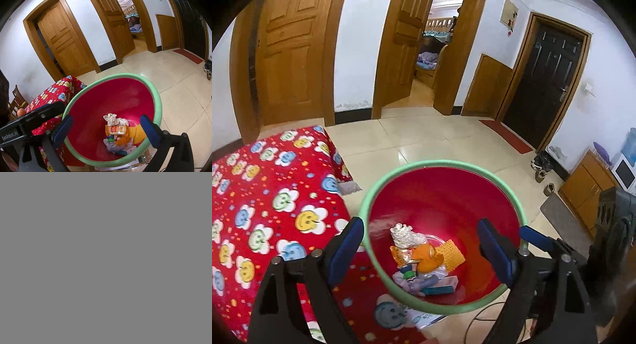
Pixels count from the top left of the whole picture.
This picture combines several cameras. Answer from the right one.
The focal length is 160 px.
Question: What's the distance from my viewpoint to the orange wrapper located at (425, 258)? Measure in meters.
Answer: 0.331

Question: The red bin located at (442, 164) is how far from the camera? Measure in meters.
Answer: 0.288

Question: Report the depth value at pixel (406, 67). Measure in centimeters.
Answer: 169.5

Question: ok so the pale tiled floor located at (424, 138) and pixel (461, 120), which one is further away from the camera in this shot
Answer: pixel (461, 120)

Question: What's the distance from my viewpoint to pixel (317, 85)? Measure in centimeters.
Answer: 107.8

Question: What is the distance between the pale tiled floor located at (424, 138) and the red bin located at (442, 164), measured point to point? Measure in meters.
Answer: 1.146

